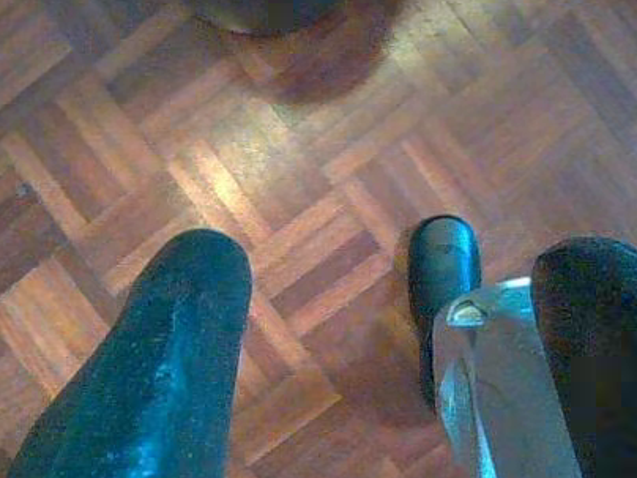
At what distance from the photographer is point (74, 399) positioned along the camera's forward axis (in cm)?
6.3

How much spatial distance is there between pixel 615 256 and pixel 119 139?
2.011 ft

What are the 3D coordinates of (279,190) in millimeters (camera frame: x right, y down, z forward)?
(-39, -48, 629)

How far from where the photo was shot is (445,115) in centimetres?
61.1

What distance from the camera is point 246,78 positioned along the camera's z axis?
0.627 metres

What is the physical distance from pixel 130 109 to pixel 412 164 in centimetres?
28.6

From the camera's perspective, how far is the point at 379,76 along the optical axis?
616 millimetres

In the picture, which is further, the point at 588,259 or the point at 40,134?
the point at 40,134

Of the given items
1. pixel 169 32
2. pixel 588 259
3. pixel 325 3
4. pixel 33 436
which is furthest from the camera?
pixel 169 32

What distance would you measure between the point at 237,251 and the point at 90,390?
38 millimetres

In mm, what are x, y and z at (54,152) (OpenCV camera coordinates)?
(-267, -87, 645)

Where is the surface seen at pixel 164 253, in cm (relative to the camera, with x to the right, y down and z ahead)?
(-2.2, 0.2, 9.1)

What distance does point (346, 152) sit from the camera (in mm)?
622

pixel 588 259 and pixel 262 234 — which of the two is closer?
pixel 588 259

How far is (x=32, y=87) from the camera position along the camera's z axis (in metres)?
0.643

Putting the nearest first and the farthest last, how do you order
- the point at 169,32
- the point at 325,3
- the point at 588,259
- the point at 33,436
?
1. the point at 33,436
2. the point at 588,259
3. the point at 325,3
4. the point at 169,32

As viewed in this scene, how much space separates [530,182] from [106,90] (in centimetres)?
43.0

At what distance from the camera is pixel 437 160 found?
614 millimetres

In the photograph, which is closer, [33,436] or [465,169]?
[33,436]

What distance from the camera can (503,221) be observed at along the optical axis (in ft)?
2.004

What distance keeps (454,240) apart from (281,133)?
19.9 cm

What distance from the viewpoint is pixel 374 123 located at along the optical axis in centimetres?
61.8

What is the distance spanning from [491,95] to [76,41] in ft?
1.361
